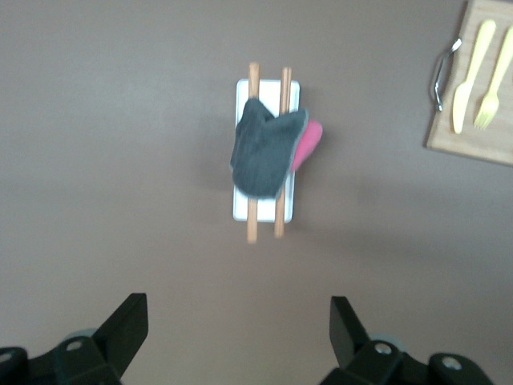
Is the wooden board at (492, 143)'s pixel x-coordinate greater than half the image width? Answer: Yes.
Which side of the image centre is crowded by the wooden board at (492, 143), left or right? Answer: Right.
